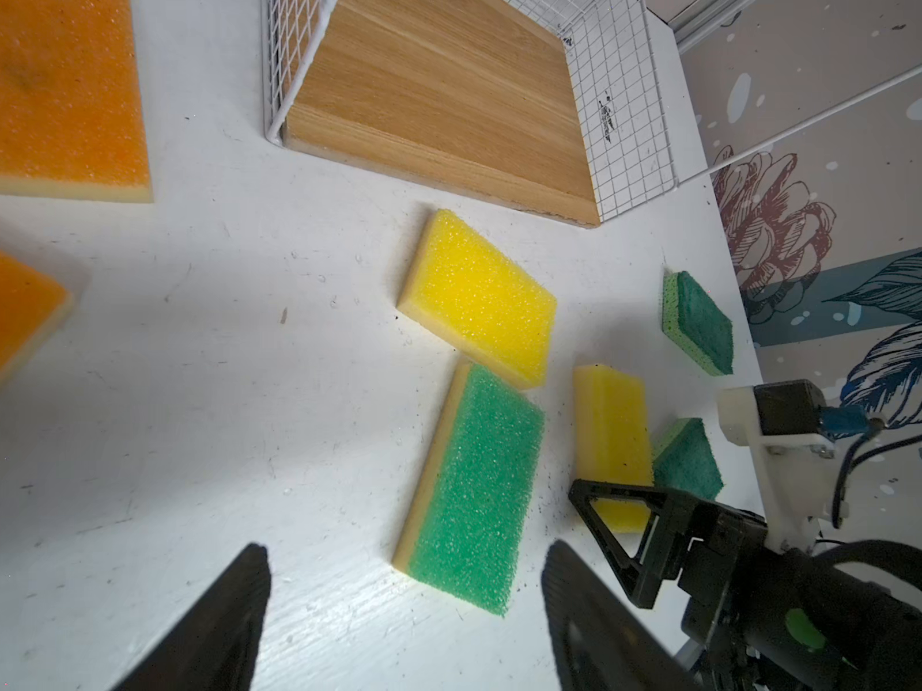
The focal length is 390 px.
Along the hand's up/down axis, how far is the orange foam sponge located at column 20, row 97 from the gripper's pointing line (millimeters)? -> up by 98 millimeters
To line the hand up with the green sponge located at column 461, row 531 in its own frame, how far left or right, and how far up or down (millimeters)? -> right by 33 millimeters and down by 94 millimeters
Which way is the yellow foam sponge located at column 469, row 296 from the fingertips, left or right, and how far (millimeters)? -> right by 45 millimeters
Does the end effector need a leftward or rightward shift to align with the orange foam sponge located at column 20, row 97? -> left
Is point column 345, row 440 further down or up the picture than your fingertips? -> up
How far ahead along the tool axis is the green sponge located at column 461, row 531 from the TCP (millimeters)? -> 82 millimeters
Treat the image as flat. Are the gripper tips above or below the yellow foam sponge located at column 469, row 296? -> below
